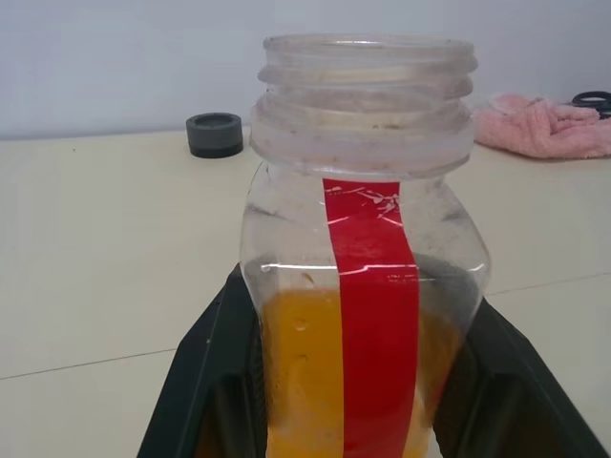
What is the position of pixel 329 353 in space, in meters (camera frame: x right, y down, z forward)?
(0.004, 0.020, 0.061)

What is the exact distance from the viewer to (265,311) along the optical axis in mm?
64

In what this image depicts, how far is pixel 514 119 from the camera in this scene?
1.415 feet

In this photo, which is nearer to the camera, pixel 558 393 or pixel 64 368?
pixel 558 393

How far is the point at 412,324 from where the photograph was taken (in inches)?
2.35

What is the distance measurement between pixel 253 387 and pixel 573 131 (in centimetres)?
50.3

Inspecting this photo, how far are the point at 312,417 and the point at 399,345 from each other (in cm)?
2.1

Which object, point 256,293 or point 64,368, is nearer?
point 256,293

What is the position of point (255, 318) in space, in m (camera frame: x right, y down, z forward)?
(-0.009, 0.016, 0.068)

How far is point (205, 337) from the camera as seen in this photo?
0.065 m

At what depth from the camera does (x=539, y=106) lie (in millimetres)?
419

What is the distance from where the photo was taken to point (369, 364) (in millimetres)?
61

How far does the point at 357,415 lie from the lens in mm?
65

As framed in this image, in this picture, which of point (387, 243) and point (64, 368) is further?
point (64, 368)

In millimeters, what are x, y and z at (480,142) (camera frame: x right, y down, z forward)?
(213, -109, 460)

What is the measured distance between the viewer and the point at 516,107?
460 mm

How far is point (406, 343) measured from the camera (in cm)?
6.0

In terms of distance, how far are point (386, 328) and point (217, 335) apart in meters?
0.028
